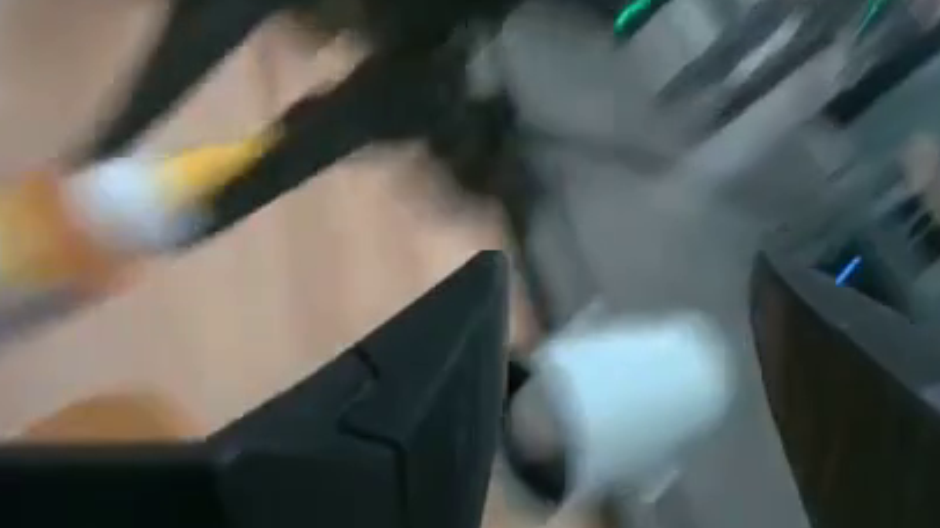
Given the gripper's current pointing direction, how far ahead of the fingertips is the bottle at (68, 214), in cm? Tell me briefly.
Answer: The axial distance from the jaws to the bottle at (68, 214) is 6.1 cm.
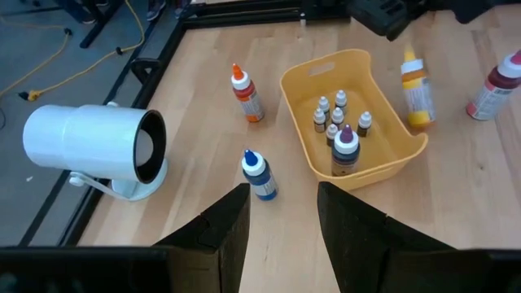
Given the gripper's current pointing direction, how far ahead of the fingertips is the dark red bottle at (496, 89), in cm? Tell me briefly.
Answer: The axial distance from the jaws to the dark red bottle at (496, 89) is 25.0 cm.
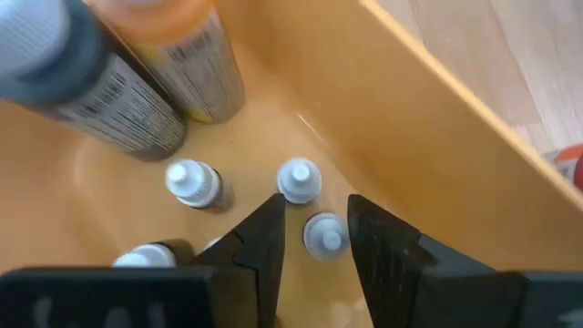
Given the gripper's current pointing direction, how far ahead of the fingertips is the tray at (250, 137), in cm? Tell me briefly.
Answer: The axial distance from the jaws to the tray at (250, 137) is 5.6 cm.
